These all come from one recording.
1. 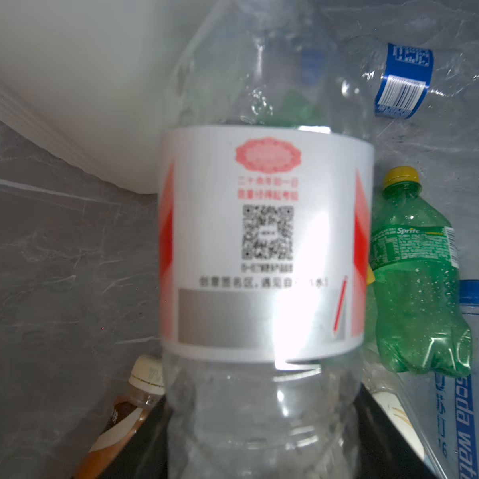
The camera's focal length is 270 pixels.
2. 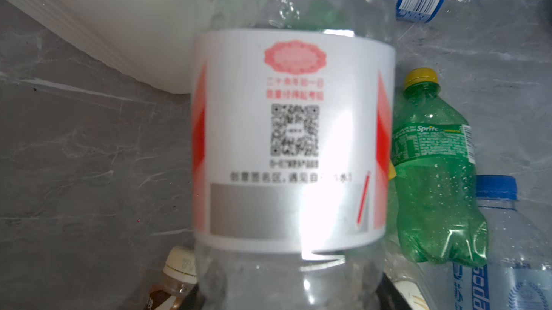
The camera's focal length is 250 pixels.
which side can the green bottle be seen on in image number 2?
right

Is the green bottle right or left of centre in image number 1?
right

